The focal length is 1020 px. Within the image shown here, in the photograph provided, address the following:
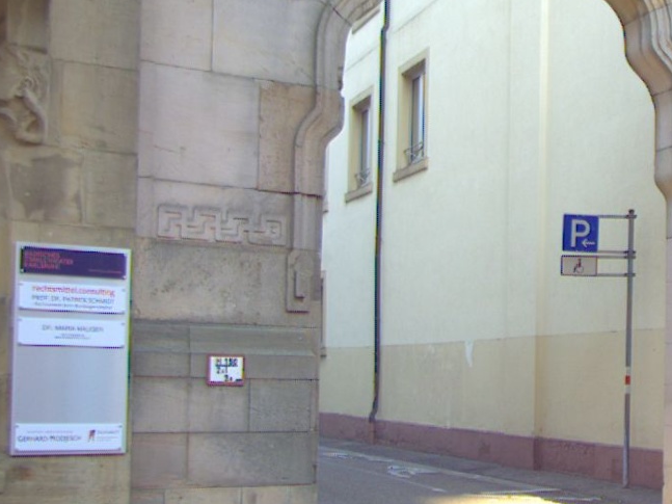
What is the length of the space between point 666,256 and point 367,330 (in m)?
11.0

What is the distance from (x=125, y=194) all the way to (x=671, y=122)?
4604mm

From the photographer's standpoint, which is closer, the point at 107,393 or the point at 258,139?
the point at 107,393

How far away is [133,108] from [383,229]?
11.9 m

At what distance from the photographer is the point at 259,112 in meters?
7.33

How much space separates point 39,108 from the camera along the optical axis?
648cm

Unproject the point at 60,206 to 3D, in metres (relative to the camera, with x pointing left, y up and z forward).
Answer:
(1.60, 0.24, 6.51)

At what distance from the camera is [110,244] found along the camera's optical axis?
6.52 m

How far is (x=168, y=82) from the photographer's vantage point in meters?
7.17

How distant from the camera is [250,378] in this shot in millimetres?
7042

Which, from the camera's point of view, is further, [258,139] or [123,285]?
[258,139]

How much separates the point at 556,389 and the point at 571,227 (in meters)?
2.45

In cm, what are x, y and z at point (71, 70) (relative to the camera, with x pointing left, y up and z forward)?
(154, 102, 659)

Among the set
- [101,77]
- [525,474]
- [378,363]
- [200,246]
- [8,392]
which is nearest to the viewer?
[8,392]

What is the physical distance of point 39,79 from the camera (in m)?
6.50

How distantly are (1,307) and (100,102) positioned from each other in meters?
1.32

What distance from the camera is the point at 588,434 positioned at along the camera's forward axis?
39.4ft

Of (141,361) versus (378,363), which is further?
(378,363)

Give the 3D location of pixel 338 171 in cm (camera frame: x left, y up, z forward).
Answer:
(-12, 155, 2156)

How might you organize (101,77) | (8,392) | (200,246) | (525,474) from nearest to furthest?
(8,392) → (101,77) → (200,246) → (525,474)

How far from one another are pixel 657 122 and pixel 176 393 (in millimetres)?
4736

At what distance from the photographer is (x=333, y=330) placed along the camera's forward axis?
21.3m

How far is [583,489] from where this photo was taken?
10.5 meters
